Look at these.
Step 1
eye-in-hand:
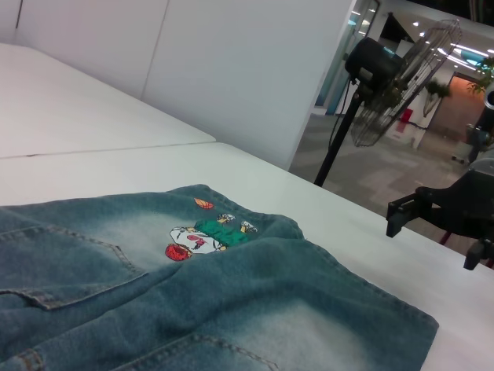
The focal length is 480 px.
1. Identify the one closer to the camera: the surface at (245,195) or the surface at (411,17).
the surface at (245,195)
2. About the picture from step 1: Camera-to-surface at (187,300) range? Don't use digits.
thirty-seven centimetres
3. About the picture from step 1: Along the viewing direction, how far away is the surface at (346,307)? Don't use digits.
forty-seven centimetres
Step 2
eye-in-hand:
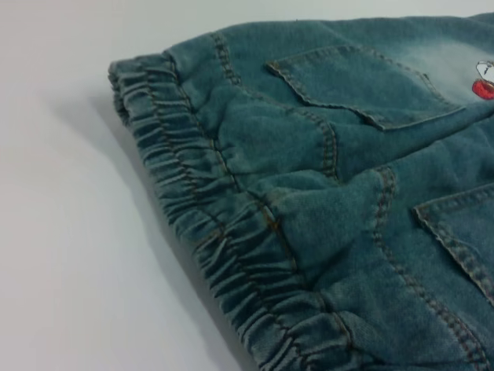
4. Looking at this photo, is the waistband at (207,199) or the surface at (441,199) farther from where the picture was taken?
the surface at (441,199)
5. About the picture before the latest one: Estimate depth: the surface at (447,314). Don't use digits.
fifty-seven centimetres
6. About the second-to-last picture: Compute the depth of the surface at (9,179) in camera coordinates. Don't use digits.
fifty-one centimetres
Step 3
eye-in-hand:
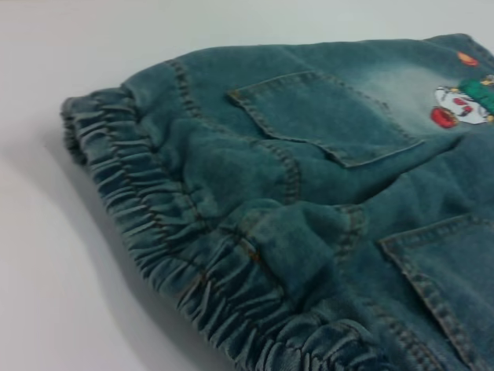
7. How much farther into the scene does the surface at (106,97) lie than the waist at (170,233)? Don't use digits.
four centimetres
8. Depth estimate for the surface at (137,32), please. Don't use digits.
thirty-nine centimetres
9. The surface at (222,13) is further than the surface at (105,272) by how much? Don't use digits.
twenty-three centimetres
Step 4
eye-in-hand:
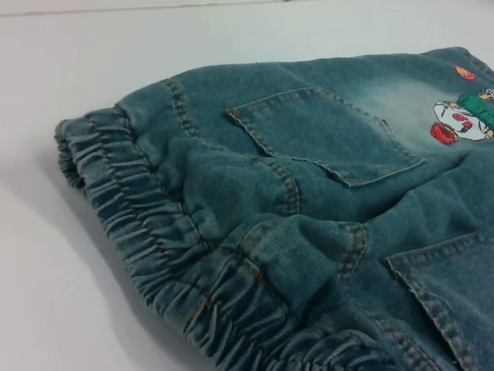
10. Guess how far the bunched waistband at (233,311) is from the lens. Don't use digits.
twenty-two centimetres
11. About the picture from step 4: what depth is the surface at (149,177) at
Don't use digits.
twenty-seven centimetres
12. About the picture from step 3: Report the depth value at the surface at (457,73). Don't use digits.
fifty-three centimetres
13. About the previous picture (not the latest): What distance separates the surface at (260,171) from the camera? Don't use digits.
twenty-eight centimetres
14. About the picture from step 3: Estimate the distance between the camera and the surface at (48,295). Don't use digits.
twenty-two centimetres
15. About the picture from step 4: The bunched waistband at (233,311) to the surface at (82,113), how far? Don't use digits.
seventeen centimetres
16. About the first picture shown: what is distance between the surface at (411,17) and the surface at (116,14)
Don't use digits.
four hundred seventy-one centimetres
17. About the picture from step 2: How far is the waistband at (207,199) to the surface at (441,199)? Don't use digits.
fourteen centimetres
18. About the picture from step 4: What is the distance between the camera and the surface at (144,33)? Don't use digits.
forty-one centimetres
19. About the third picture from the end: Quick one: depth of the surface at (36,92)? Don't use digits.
twenty-nine centimetres
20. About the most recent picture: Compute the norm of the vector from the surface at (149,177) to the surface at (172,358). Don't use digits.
ten centimetres
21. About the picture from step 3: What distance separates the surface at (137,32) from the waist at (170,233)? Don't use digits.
twenty-two centimetres
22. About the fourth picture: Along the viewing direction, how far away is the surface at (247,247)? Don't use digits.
twenty-four centimetres
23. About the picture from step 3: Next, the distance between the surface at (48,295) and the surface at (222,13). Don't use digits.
thirty-three centimetres
